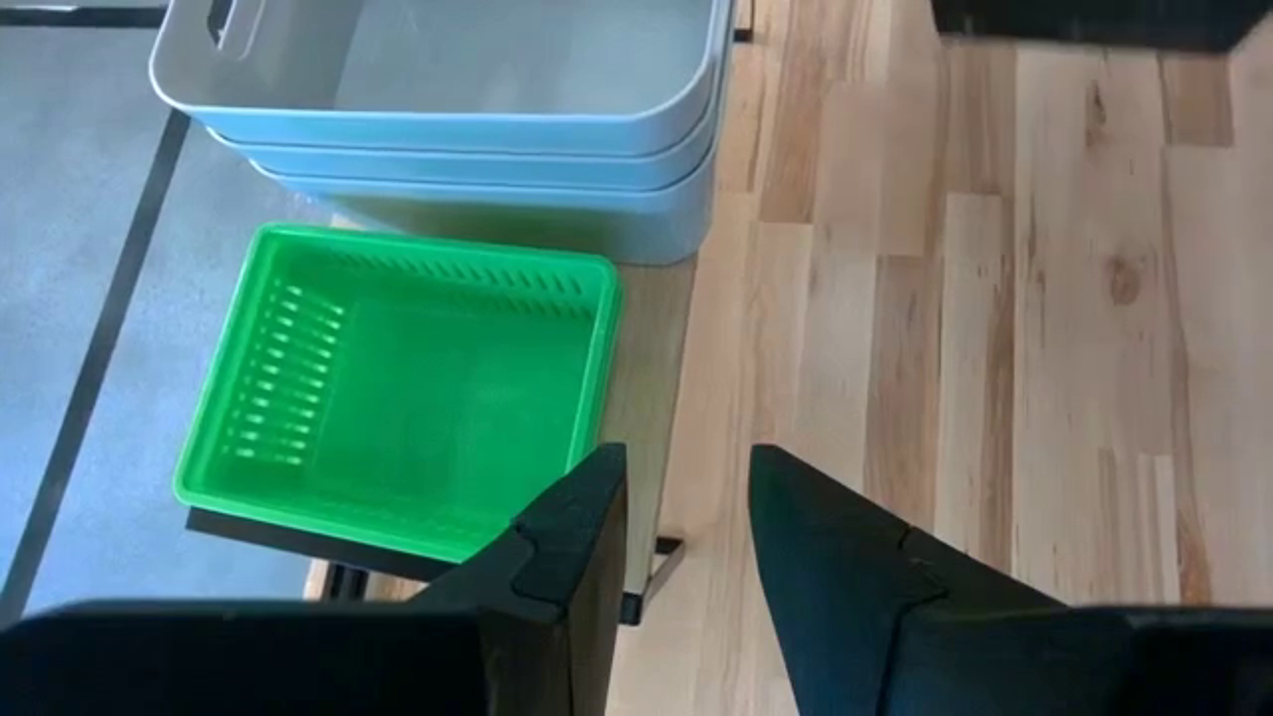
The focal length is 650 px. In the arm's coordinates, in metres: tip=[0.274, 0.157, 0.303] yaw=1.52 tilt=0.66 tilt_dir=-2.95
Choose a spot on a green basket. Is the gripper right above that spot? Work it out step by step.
Green basket: pixel (398, 388)
Where the gripper would land: (749, 534)
Offset right in the image ~ -0.156 m
Offset up in the image ~ 0.062 m
Image right, in the arm's axes = (cos(yaw), sin(yaw)) = (cos(1.52), sin(1.52)) = (0.051, 0.999)
Image up, in the arm's axes = (-sin(yaw), cos(yaw)) = (-0.999, 0.051)
Move = offset right * image right + offset up * image up = -0.156 * (0.051, 0.999) + 0.062 * (-0.999, 0.051) = (-0.070, -0.153) m
New position = tip + move = (0.274, 0.157) + (-0.070, -0.153) = (0.204, 0.004) m
Distance to move = sqrt((-0.070)**2 + (-0.153)**2) = 0.168 m
Lined up (within 0.02 m)? 0.168 >= 0.02, so no
